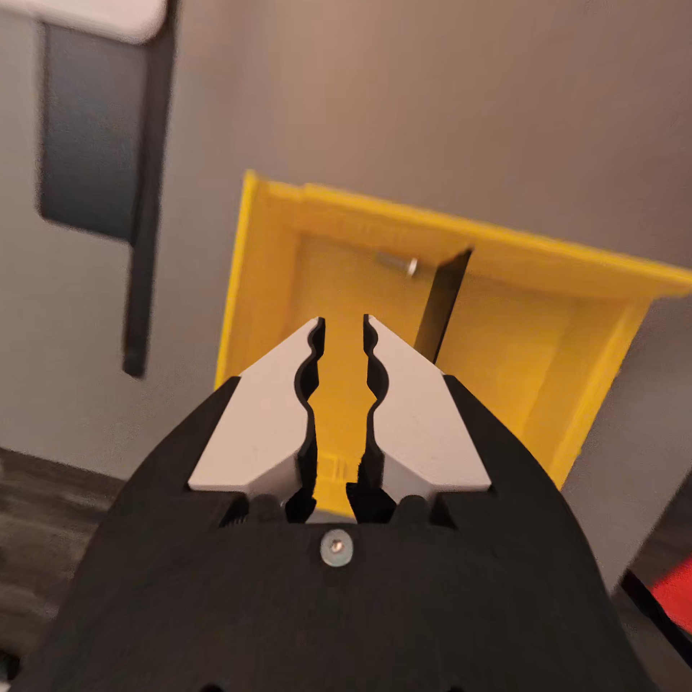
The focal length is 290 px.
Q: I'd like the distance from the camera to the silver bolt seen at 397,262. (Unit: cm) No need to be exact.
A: 26 cm
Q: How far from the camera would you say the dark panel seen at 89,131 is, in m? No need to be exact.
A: 0.26 m
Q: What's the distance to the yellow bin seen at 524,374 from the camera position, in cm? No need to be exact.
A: 28 cm
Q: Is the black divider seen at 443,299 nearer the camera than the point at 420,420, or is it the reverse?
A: The point at 420,420
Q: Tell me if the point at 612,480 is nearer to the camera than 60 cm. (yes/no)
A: Yes
